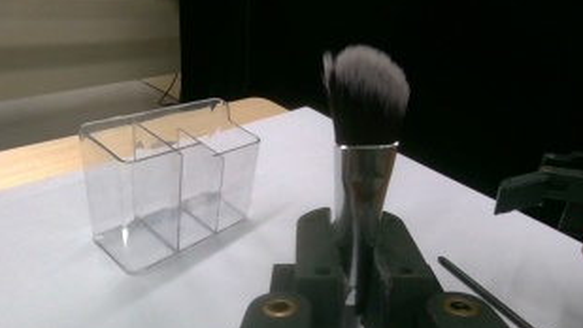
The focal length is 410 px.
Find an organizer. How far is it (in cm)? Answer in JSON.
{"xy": [170, 157], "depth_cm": 27.8}
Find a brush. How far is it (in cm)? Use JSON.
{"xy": [366, 87], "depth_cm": 7.1}
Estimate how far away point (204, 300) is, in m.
0.308
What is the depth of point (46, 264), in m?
0.302
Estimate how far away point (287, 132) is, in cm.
57.3
